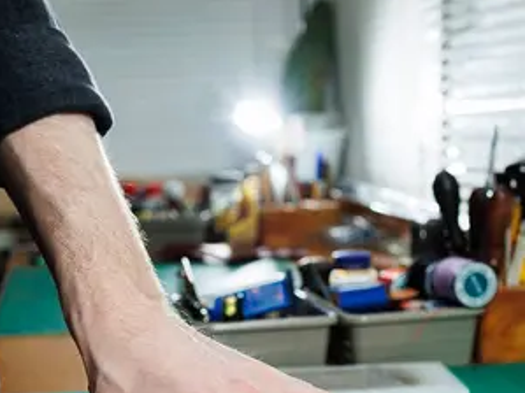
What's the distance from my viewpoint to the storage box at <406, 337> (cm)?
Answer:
around 103.4cm
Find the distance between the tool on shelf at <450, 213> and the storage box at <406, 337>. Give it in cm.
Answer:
around 13.6cm
